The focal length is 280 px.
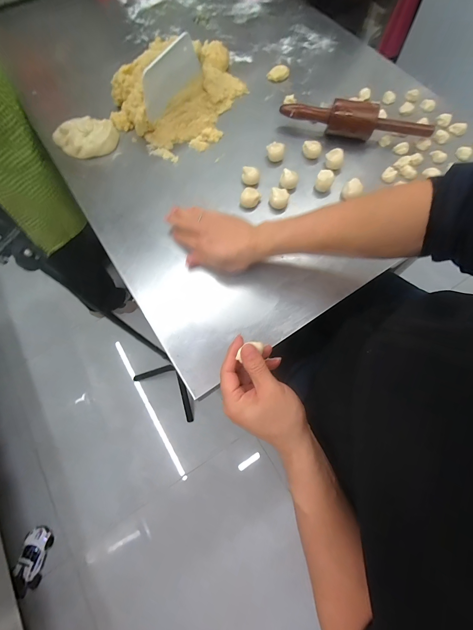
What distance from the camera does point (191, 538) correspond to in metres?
1.155

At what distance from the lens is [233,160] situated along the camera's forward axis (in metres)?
0.566

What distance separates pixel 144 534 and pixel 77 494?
0.319 meters

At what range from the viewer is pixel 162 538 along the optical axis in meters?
1.137

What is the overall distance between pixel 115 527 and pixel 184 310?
115.8cm

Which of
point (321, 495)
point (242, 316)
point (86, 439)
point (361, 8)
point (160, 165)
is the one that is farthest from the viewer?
point (86, 439)

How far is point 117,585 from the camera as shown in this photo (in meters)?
1.010

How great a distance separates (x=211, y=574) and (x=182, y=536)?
0.173 m

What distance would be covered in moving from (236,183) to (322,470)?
0.510 metres

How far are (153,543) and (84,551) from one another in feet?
0.823

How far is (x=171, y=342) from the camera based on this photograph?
441 millimetres

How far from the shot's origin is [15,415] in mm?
1173

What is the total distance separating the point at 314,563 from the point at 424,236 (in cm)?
39.8

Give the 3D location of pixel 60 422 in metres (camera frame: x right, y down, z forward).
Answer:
(-0.814, 0.497, 1.280)

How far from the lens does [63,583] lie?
3.193ft

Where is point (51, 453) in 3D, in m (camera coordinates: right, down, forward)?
(-0.789, 0.588, 1.175)

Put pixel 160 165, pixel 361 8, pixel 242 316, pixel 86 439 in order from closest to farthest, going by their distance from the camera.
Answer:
pixel 242 316
pixel 160 165
pixel 361 8
pixel 86 439

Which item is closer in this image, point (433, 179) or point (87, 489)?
point (433, 179)

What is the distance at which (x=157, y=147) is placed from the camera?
0.586 metres

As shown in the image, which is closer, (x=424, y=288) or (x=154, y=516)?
(x=424, y=288)

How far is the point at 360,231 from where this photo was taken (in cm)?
35.8

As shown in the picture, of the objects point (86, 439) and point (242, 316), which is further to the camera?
point (86, 439)

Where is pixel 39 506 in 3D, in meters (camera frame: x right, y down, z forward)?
(-0.756, 0.735, 1.056)
